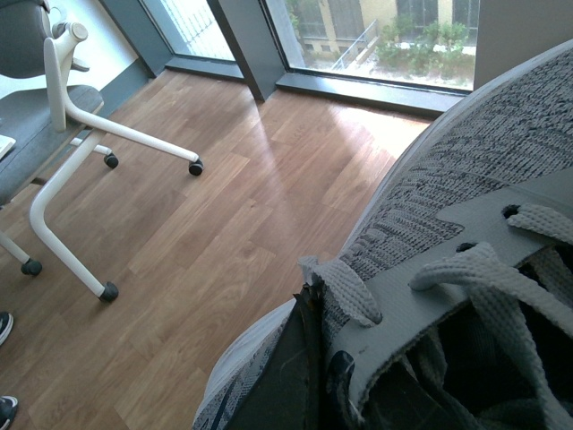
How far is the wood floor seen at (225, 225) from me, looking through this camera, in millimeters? around 1074 mm
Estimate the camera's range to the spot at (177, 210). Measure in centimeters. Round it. around 120 cm
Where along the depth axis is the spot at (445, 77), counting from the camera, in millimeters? around 1101 mm
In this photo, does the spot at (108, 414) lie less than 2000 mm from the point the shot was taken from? yes
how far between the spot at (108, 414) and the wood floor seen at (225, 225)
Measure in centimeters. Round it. around 56 cm
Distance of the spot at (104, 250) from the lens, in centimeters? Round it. around 120 cm
